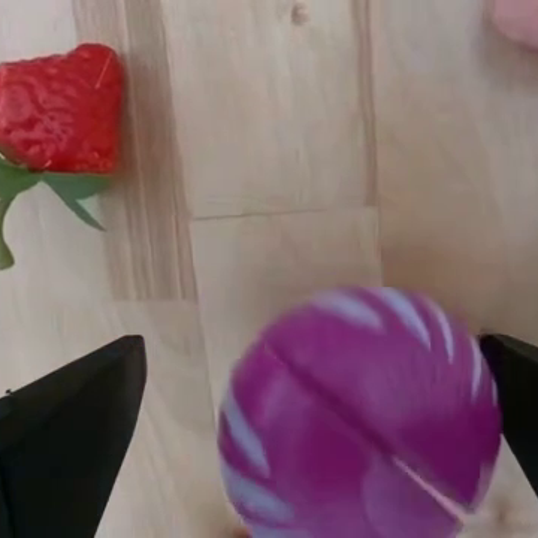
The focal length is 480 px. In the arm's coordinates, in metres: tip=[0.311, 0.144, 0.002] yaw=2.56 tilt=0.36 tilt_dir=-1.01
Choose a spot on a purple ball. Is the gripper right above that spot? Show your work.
Purple ball: pixel (362, 416)
Going straight down, the gripper lands at: (313, 353)
Offset right in the picture ≈ 0.015 m
Offset up in the picture ≈ 0.003 m
Picture right, in the arm's axes = (cos(yaw), sin(yaw)) = (cos(2.56), sin(2.56)) = (-0.836, 0.549)
Picture up, in the arm's axes = (-sin(yaw), cos(yaw)) = (-0.549, -0.836)
Move = offset right × picture right + offset up × picture up = 0.015 × (-0.836, 0.549) + 0.003 × (-0.549, -0.836) = (-0.014, 0.006) m
Target = tip + move = (0.311, 0.144) + (-0.014, 0.006) = (0.297, 0.150) m
Distance to move = √((-0.014)² + 0.006²) = 0.015 m
Lined up (within 0.02 m)? 0.015 < 0.02, so yes
